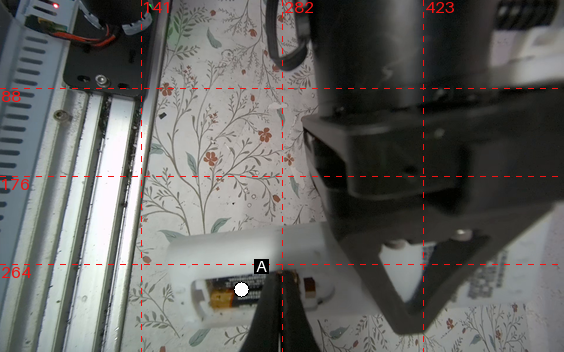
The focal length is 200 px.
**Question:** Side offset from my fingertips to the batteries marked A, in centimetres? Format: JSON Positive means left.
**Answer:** {"left_cm": 1.9}

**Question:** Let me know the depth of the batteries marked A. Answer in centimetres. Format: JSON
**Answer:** {"value_cm": 10.0}

